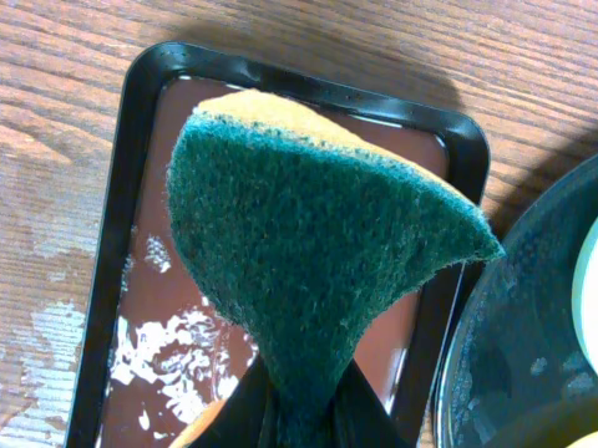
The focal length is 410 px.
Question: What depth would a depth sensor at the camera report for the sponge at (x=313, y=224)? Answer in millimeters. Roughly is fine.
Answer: 66 mm

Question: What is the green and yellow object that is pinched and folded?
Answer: A scouring sponge.

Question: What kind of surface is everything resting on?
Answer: Everything is resting on a brown surface with a wood grain.

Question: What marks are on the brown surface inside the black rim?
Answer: It has irregular white patches and spots, mostly toward the lower left.

